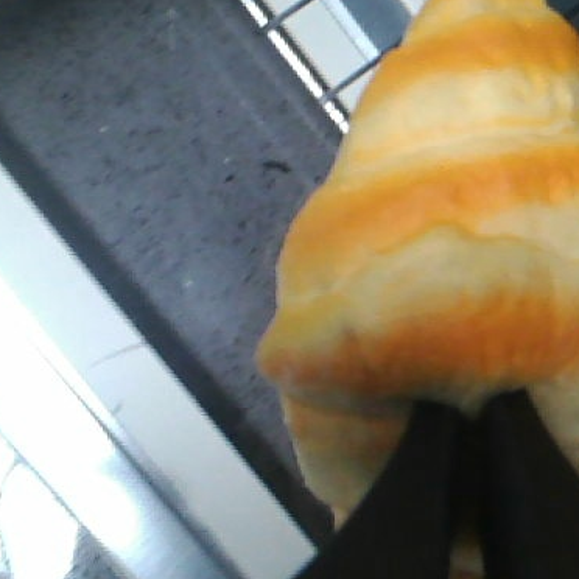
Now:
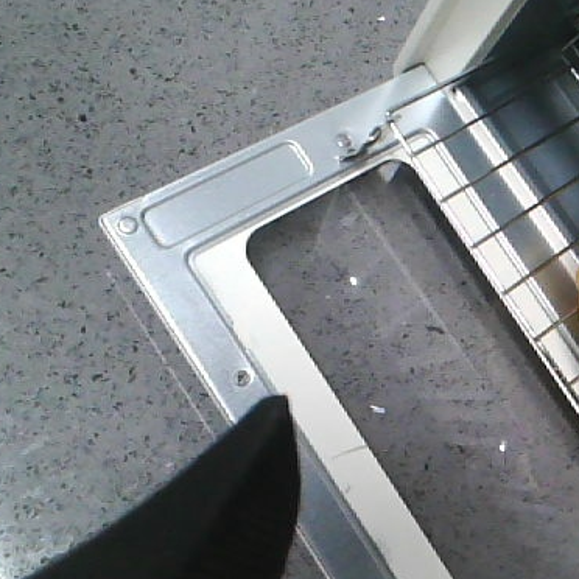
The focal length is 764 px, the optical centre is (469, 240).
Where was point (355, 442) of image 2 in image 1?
[125, 341]
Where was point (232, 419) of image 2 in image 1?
out of view
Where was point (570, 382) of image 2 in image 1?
hidden
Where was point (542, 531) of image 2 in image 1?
hidden
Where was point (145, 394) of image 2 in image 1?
out of view
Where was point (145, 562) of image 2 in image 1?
on the gripper
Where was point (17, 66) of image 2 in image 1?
out of view
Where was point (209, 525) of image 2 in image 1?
on the gripper
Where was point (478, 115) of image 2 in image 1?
out of view
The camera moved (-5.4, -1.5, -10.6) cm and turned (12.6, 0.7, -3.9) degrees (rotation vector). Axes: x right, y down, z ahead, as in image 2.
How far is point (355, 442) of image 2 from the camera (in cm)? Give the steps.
Match in image 1: (125, 341)
Lens distortion: small
Corrected for the turn = (125, 341) rotated by (-12.6, -0.7, 3.9) degrees = (83, 495)
Shift in x = 83 - 355 = -272 px
Pixels from centre = 83 - 469 = -386 px
Depth = (focal length * move right - pixels from centre * move ahead) / shift = (764 * (-5.4) - (-386) * (-10.6)) / (-272) = (-4125.6 - 4091.6) / (-272) = -8217.2 / (-272) = 30.2 cm
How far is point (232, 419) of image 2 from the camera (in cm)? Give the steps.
Match in image 1: out of view, so can't triangulate
Depth by eye ~ 29.5 cm
